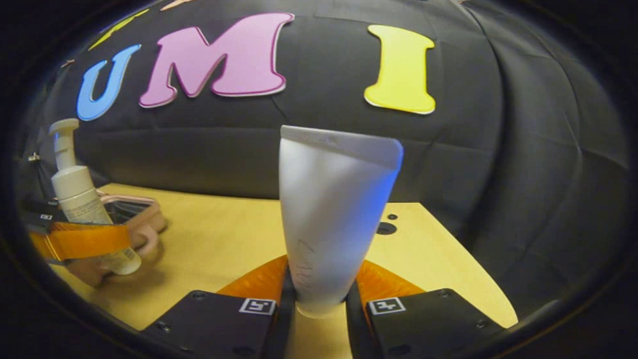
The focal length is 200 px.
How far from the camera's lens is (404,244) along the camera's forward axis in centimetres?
33.1

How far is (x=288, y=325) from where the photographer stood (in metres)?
0.057

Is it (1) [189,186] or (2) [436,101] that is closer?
(2) [436,101]

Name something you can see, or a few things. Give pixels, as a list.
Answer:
- tube (331,219)

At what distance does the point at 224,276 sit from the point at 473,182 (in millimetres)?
721

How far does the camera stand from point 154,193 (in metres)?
0.459

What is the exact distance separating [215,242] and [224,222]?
0.254 ft

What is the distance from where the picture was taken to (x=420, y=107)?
14.73 inches

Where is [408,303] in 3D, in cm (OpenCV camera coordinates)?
(3.9, 6.1, 6.0)

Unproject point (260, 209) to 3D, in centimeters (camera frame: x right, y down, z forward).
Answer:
(-13.6, 7.7, 43.9)

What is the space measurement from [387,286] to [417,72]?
18.11 inches

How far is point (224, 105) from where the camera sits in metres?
0.352

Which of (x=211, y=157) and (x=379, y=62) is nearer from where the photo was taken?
(x=379, y=62)

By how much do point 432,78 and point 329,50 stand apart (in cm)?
24.9

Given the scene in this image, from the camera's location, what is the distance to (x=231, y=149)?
415 millimetres

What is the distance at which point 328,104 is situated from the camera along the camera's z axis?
0.373m

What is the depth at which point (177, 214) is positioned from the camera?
37.2 centimetres
